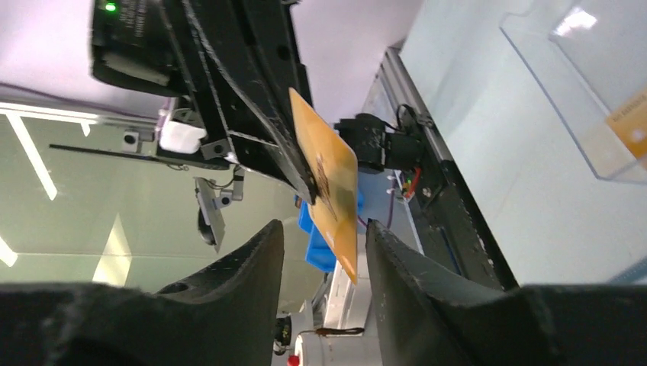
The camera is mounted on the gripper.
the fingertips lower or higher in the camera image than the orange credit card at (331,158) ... lower
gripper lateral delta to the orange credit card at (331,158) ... 0.3 cm right
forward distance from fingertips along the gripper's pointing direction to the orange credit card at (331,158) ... 1.0 cm
